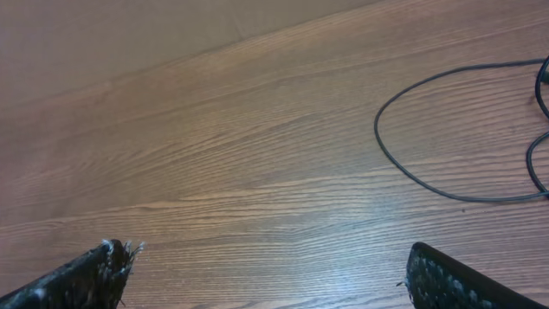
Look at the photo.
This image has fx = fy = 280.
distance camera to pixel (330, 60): 0.535 meters
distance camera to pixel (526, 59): 0.420 meters
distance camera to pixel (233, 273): 0.391 meters
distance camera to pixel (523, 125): 0.374 meters
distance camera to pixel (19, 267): 0.508 meters
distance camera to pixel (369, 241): 0.361 meters
